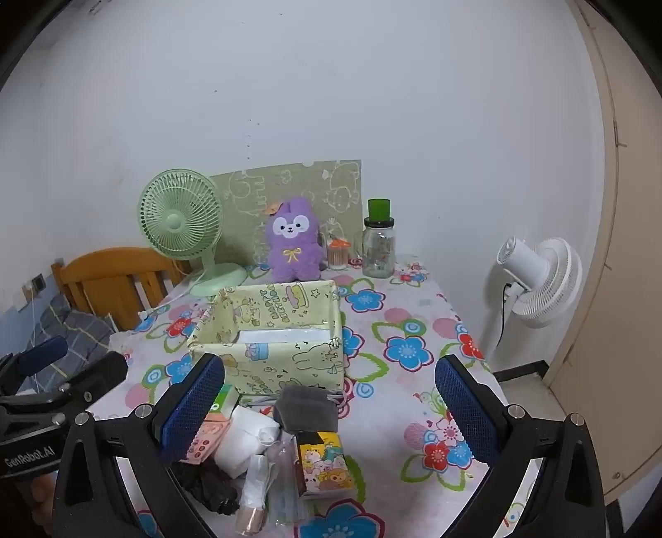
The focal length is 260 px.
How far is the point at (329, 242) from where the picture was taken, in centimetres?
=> 66.4 centimetres.
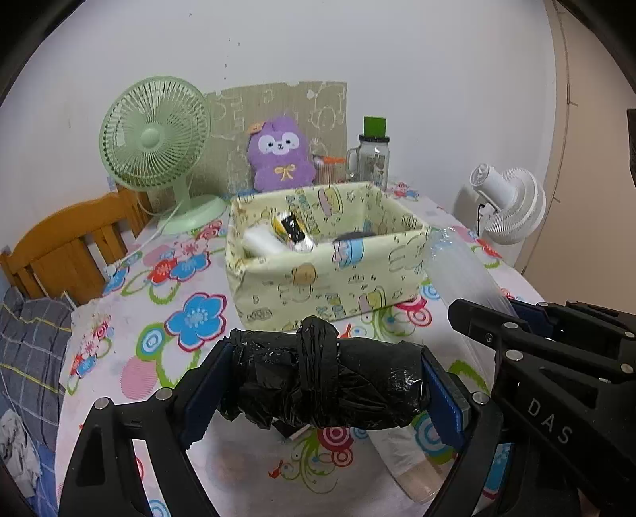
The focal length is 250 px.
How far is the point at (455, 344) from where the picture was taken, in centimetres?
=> 22.9 centimetres.
